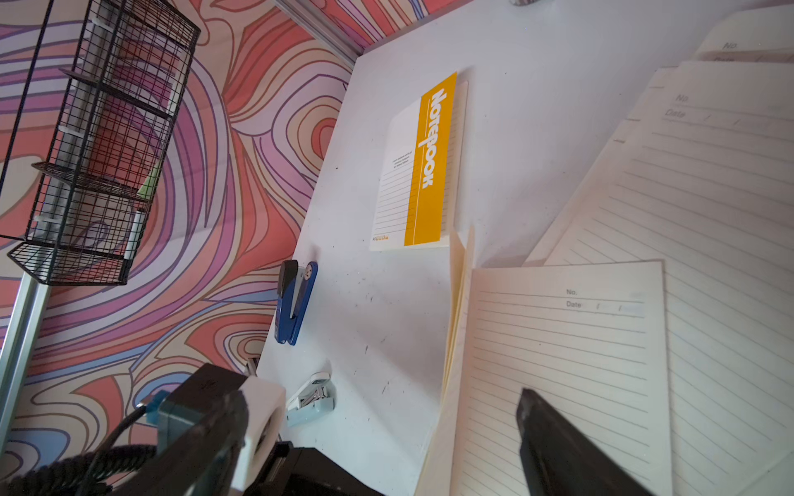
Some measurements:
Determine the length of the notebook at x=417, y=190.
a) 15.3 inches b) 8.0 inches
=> b) 8.0 inches
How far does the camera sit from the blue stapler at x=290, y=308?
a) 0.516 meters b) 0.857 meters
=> a) 0.516 meters
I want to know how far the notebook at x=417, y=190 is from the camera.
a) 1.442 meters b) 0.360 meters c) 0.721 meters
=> b) 0.360 meters
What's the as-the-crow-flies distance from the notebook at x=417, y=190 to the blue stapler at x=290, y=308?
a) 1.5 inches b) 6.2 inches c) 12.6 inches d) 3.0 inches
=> c) 12.6 inches
